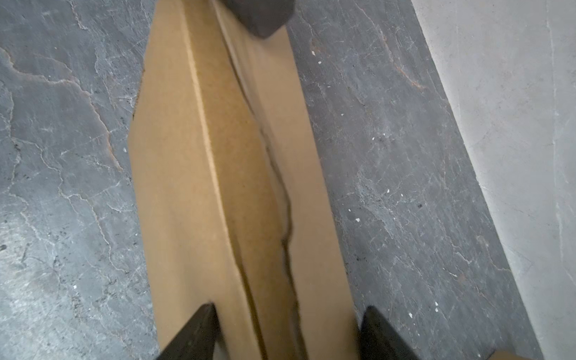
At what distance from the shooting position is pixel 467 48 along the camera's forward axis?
16.67 inches

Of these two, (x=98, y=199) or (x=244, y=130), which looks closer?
(x=244, y=130)

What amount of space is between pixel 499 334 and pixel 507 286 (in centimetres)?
7.9

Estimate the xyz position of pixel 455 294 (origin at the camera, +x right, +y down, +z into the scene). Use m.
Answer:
(0.250, 0.159, 0.353)

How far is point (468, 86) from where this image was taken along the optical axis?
43.7 centimetres

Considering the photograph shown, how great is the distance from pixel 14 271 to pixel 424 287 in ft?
1.39

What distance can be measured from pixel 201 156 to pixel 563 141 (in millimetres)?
529

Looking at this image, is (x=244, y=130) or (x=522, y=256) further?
(x=522, y=256)

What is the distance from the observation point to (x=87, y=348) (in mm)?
177

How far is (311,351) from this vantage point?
71 millimetres

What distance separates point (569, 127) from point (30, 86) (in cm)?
64.1

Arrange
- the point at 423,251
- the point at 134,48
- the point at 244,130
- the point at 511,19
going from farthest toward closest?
the point at 511,19 > the point at 423,251 > the point at 134,48 > the point at 244,130

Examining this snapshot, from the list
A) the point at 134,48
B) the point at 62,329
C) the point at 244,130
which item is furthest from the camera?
the point at 134,48

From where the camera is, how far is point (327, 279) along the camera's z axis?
80 millimetres

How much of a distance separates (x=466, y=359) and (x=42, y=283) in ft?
1.62

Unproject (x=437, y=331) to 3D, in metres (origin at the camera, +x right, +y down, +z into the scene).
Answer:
(0.206, 0.195, 0.325)

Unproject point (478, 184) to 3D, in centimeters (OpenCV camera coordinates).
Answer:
(34.6, 0.8, 43.1)

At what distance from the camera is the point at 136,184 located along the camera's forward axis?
18.2 centimetres

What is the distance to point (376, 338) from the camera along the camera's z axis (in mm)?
75

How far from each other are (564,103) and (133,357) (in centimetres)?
59.8

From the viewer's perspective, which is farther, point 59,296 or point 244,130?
point 59,296

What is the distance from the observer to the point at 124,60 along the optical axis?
8.79 inches

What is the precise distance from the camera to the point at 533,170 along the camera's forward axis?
393mm
